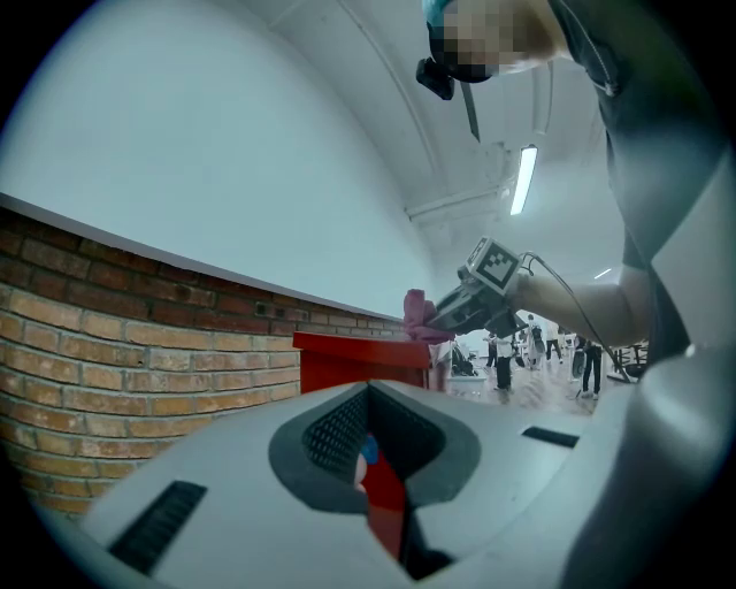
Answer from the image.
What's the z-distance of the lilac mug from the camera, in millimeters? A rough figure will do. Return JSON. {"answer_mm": null}
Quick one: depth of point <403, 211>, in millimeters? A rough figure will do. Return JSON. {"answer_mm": 1920}
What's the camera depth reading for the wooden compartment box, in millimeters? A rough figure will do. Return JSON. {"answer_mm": null}
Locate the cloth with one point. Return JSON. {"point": [416, 316]}
